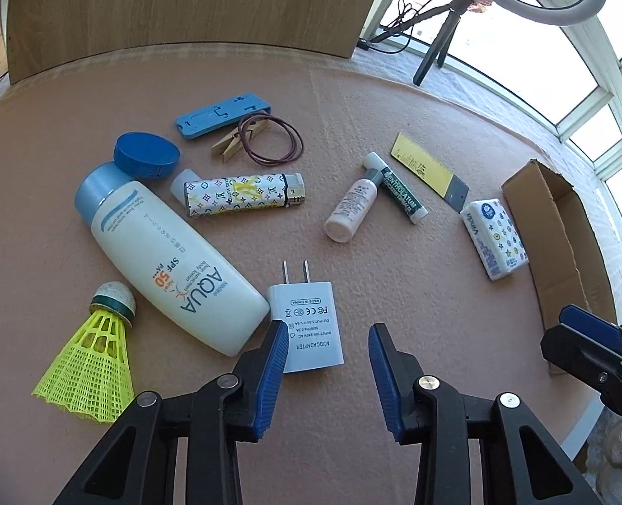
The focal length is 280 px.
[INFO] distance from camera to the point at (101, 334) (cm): 10
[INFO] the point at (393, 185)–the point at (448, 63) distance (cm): 50
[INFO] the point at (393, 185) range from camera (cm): 22
